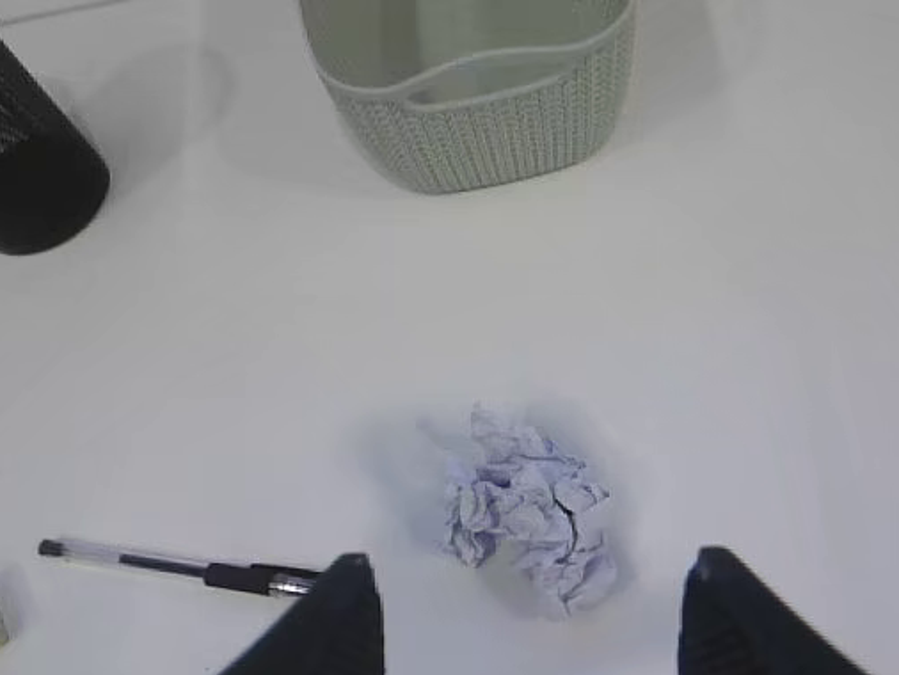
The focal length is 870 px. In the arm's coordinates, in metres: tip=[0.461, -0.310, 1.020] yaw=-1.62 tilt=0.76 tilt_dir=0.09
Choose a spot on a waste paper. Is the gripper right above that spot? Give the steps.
Waste paper: pixel (526, 507)
Going straight down, the gripper lands at: (594, 648)
Gap right in the image ≈ -0.022 m
Gap up in the image ≈ 0.050 m
Image right, in the arm's axes = (cos(yaw), sin(yaw)) = (cos(-1.62), sin(-1.62)) = (-0.049, -0.999)
Image up, in the arm's axes = (-sin(yaw), cos(yaw)) = (0.999, -0.049)
Move = gap right × image right + gap up × image up = -0.022 × (-0.049, -0.999) + 0.050 × (0.999, -0.049) = (0.051, 0.020) m
New position = tip + move = (0.461, -0.310) + (0.051, 0.020) = (0.512, -0.290) m
Length of the move = √(0.051² + 0.020²) = 0.055 m
Lined up (within 0.02 m)? 0.055 ≥ 0.02, so no
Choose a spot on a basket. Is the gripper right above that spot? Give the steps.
Basket: pixel (478, 125)
Going straight down, the gripper lands at: (594, 648)
Gap right in the image ≈ -0.043 m
Gap up in the image ≈ 0.228 m
Image right, in the arm's axes = (cos(yaw), sin(yaw)) = (cos(-1.62), sin(-1.62)) = (-0.049, -0.999)
Image up, in the arm's axes = (-sin(yaw), cos(yaw)) = (0.999, -0.049)
Move = gap right × image right + gap up × image up = -0.043 × (-0.049, -0.999) + 0.228 × (0.999, -0.049) = (0.230, 0.032) m
New position = tip + move = (0.461, -0.310) + (0.230, 0.032) = (0.691, -0.278) m
Length of the move = √(0.230² + 0.032²) = 0.232 m
Lined up (within 0.02 m)? 0.232 ≥ 0.02, so no
